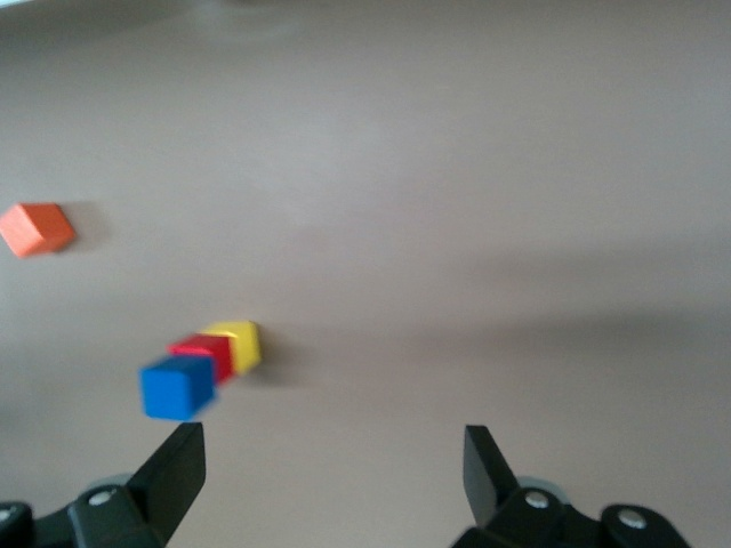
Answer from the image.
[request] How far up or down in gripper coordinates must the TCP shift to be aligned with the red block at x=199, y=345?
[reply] 0.048 m down
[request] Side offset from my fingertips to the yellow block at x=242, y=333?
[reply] 0.133 m left
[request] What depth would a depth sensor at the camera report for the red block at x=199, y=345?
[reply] roughly 0.464 m
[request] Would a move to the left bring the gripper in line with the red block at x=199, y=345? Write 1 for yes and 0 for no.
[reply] 1
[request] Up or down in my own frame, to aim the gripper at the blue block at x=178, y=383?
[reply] down
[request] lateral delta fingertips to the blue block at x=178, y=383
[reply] 0.161 m left
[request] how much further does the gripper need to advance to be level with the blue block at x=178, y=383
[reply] roughly 0.236 m
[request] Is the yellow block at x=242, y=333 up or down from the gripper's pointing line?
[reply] down
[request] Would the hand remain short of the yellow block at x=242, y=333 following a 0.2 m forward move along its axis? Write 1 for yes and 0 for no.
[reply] 1
